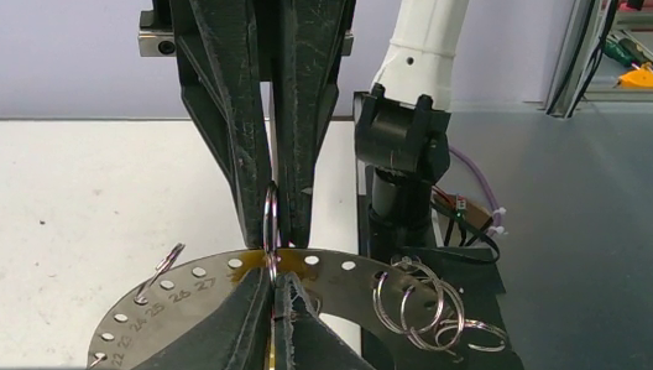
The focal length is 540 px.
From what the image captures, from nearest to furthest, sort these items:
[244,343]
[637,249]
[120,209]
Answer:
[244,343]
[637,249]
[120,209]

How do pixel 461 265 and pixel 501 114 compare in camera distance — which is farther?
pixel 501 114

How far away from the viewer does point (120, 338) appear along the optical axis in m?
0.171

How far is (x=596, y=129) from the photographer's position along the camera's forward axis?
2.558 ft

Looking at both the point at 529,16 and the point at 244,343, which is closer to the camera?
the point at 244,343

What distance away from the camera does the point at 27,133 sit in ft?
2.523

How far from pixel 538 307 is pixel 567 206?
17.8cm

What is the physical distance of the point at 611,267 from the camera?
21.61 inches

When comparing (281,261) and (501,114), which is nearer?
(281,261)

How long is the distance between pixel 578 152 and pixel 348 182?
1.028 ft

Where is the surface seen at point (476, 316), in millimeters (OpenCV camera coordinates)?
(136, 119, 488)

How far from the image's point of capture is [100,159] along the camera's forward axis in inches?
27.93

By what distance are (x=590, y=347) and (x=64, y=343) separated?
0.463 m

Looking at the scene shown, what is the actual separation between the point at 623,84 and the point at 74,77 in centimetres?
89.3

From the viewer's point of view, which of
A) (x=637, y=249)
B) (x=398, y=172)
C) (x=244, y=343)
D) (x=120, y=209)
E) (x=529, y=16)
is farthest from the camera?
(x=529, y=16)

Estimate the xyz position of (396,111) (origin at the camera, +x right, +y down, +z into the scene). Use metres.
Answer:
(0.063, -0.066, 0.502)

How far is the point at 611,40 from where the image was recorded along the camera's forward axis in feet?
3.584

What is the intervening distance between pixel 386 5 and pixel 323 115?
656mm

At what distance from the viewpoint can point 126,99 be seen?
2.804 ft

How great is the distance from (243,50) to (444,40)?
14.75 inches

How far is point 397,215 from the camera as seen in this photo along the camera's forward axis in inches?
22.28

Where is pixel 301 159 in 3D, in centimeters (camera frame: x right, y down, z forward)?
(-0.8, -0.7, 15.5)

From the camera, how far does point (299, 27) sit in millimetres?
152
